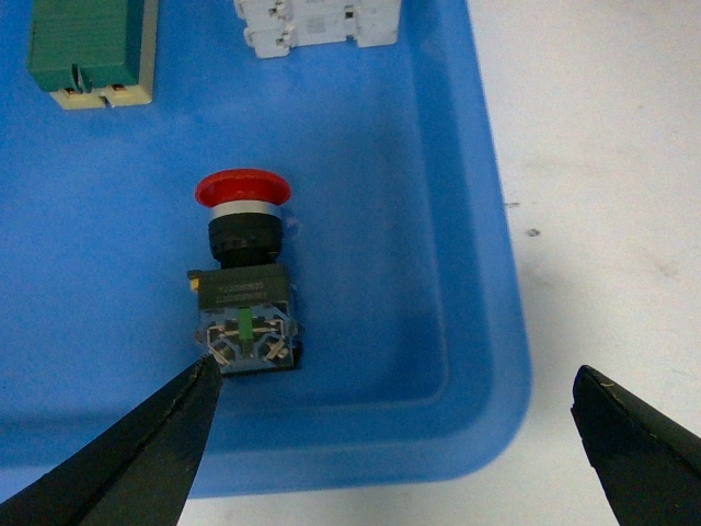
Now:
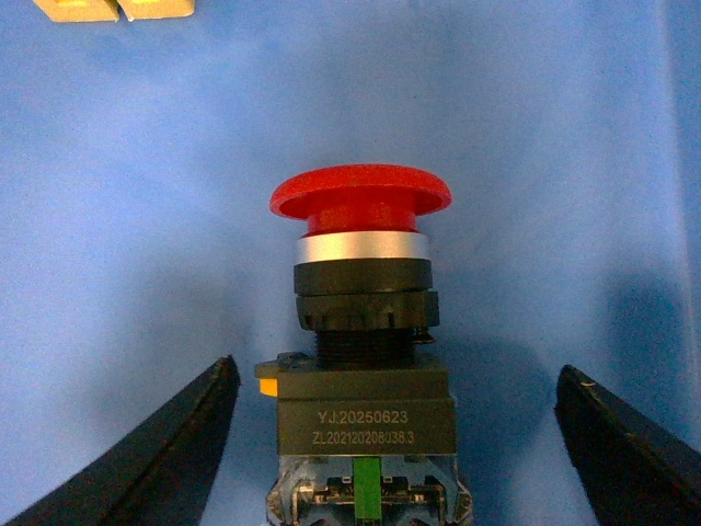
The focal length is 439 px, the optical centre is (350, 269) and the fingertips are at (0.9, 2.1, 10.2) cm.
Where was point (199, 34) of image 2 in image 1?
[155, 113]
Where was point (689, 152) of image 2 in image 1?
[431, 172]
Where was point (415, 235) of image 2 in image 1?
[269, 203]
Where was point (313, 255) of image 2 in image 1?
[216, 215]
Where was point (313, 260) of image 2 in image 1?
[216, 217]
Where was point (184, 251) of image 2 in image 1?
[147, 232]
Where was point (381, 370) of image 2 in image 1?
[250, 266]
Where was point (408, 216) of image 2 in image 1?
[265, 194]
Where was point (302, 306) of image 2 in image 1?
[212, 243]
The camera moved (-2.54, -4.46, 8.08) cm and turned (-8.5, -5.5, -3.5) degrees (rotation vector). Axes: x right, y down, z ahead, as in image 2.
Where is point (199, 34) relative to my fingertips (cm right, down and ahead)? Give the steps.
Match in image 1: (155, 113)
Lens distortion: small
With the camera's turn undone = (155, 113) rotated by (8.5, 5.5, 3.5) degrees = (204, 32)
Parallax in x = 204 - 199 = 5 px, too small to triangulate
Depth by eye: about 12.2 cm
Right of the camera = (x - centre x) * depth / focal length = (199 - 350) * 12.2 / 439 = -4.2 cm
Down from the camera = (y - centre y) * depth / focal length = (34 - 269) * 12.2 / 439 = -6.5 cm
From the fingertips = (right, down, depth) - fingertips = (-4.2, -6.5, 12.2) - (0.9, 2.1, 10.2) = (-5.1, -8.6, 2.0) cm
Between the fingers? no
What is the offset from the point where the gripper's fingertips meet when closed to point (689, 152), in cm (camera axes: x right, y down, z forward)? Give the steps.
Match in image 1: (431, 172)
Lens distortion: small
With the camera's turn undone = (431, 172) rotated by (8.5, 5.5, 3.5) degrees = (489, 104)
Parallax in x = 489 - 689 = -200 px
Pixels from centre = 489 - 350 = 139 px
Depth = (focal length * move right - pixels from centre * move ahead) / parallax = (439 * (-2.54) - 139 * 8.08) / (-200) = (-1115.06 - 1123.12) / (-200) = -2238.18 / (-200) = 11.2 cm
Right of the camera: about 8.8 cm
Down from the camera: about -3.0 cm
From the fingertips = (right, down, depth) - fingertips = (8.8, -3.0, 11.2) - (0.9, 2.1, 10.2) = (7.9, -5.1, 1.0) cm
Between the fingers? no
